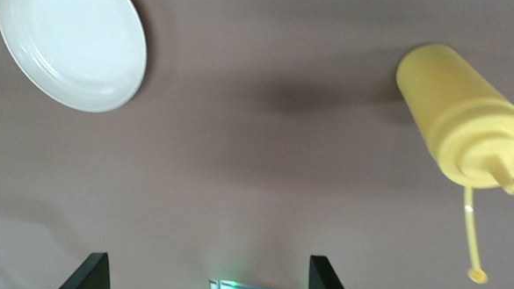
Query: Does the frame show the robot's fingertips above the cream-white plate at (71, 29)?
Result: no
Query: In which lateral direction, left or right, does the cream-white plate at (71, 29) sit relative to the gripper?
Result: left
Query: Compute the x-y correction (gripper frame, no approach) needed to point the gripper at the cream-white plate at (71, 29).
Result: left by 7.7 in, then up by 6.6 in
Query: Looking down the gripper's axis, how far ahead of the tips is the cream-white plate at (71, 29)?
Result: about 11.4 in
